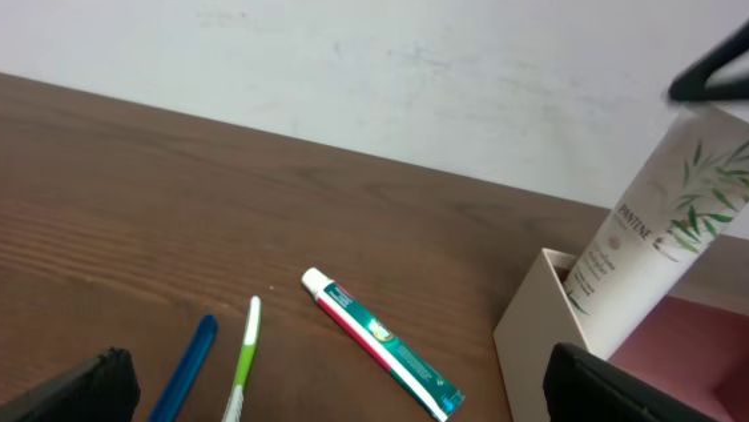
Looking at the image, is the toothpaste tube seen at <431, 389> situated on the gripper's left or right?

right

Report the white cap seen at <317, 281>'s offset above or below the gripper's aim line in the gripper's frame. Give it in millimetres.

down 124 millimetres

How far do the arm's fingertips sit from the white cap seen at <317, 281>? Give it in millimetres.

roughly 246 millimetres

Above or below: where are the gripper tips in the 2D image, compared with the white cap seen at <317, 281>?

below

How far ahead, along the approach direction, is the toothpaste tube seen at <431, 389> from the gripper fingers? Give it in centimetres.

roughly 14 centimetres

